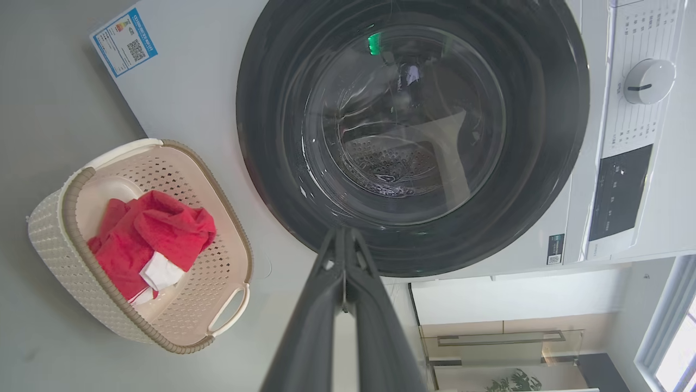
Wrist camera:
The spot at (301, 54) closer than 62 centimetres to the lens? yes
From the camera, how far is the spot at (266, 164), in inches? approx. 15.1 inches
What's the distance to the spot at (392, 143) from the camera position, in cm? approx. 42.4 centimetres
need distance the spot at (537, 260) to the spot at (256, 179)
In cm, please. approx. 47.5 centimetres
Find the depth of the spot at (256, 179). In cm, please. approx. 39.3 centimetres
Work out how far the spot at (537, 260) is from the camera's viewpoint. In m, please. approx. 0.442 metres
